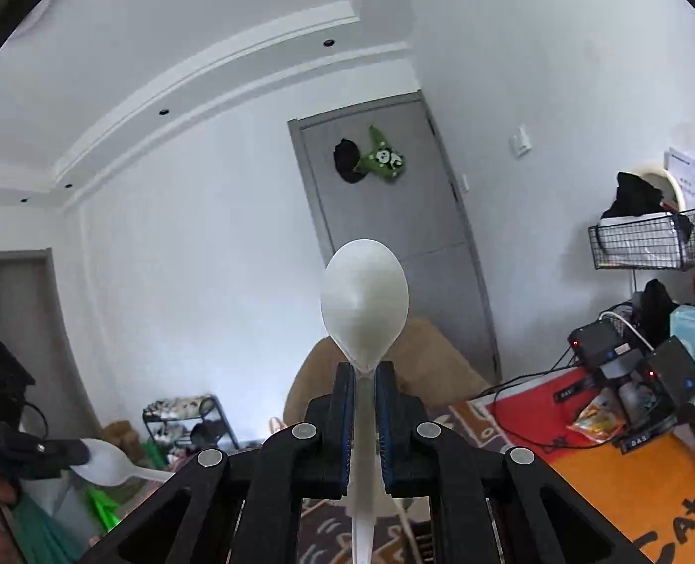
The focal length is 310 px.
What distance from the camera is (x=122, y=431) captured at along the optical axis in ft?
6.286

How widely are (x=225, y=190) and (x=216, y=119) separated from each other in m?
0.555

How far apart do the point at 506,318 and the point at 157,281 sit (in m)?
2.245

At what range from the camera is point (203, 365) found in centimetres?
188.8

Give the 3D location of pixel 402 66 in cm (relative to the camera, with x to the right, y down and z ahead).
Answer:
(34.8, -145.7, 166.3)

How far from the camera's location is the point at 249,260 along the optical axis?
71.39 inches

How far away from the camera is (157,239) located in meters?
1.849

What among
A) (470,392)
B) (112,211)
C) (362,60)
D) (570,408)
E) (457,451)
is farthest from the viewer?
(112,211)

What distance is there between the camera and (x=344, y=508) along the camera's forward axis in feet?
1.158

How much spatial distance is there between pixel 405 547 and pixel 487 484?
1.052ft

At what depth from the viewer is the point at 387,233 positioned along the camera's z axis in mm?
1747

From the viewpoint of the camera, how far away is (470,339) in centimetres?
175.9

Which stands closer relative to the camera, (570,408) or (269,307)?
(570,408)

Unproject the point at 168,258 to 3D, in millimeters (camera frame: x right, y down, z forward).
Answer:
(-1238, -172, 1852)

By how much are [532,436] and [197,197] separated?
209.7 cm

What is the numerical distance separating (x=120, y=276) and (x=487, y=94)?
257.5 cm

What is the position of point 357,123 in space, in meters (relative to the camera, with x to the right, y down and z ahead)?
(0.052, -0.978, 1.707)

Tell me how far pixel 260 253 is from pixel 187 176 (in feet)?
2.625

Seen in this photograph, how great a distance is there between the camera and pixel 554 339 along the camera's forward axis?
0.991 meters

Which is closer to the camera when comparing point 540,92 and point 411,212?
point 540,92

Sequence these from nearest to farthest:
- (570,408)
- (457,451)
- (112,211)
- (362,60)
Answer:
(457,451), (570,408), (362,60), (112,211)

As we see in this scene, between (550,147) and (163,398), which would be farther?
(163,398)

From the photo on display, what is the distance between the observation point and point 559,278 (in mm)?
882
